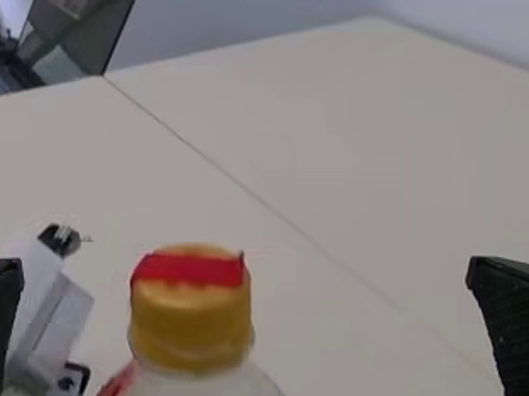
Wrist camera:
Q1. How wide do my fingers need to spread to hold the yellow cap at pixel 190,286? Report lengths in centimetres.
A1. Around 2.8 cm across.

